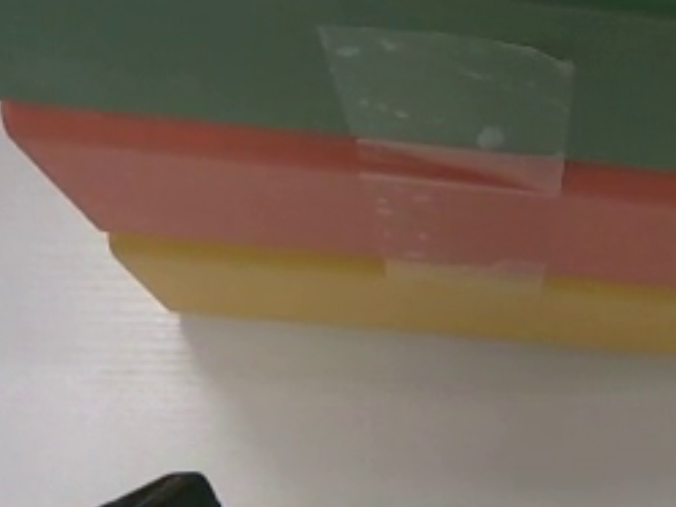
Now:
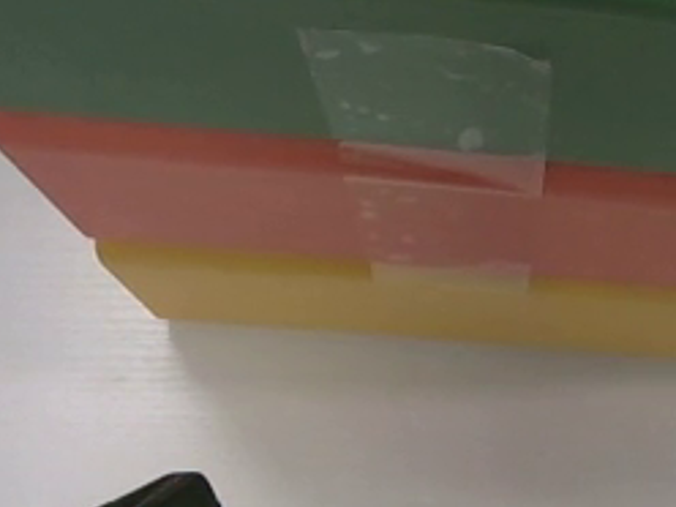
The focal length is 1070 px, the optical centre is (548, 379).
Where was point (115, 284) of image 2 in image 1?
[127, 277]
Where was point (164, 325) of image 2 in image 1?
[176, 318]
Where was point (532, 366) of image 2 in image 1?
[544, 364]
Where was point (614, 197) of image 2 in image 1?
[632, 198]
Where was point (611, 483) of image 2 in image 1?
[622, 483]
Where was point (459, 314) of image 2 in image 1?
[471, 312]
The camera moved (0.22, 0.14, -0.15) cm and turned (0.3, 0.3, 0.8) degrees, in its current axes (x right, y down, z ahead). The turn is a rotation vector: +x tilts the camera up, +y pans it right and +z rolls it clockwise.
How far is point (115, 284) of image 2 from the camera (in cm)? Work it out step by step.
In image 1: (127, 277)
Lens distortion: small
Corrected for the turn = (127, 277) rotated by (-0.3, -0.3, -0.8) degrees = (119, 288)
Parallax in x = 119 - 115 = 4 px, too small to triangulate
Depth by eye ≈ 36.5 cm
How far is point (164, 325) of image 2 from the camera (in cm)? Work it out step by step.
In image 1: (176, 318)
Lens distortion: small
Corrected for the turn = (176, 318) rotated by (-0.3, -0.3, -0.8) degrees = (169, 329)
Parallax in x = 169 - 164 = 5 px, too small to triangulate
Depth by eye ≈ 36.3 cm
